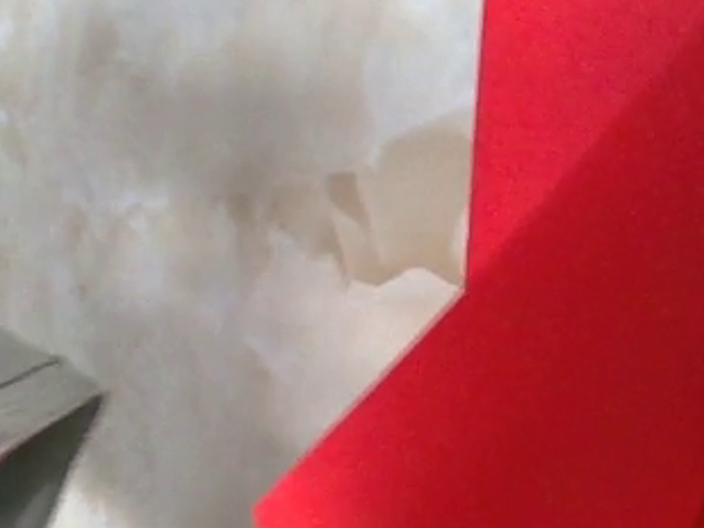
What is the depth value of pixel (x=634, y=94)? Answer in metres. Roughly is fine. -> 0.12
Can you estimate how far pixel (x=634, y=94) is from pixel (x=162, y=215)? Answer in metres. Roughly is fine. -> 0.14
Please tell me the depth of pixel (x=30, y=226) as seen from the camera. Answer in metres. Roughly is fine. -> 0.30
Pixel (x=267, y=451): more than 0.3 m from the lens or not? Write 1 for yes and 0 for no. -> 0
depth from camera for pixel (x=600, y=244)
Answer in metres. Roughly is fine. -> 0.12
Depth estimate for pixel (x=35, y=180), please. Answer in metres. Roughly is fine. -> 0.30
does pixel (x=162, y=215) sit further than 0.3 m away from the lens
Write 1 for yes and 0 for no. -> 0
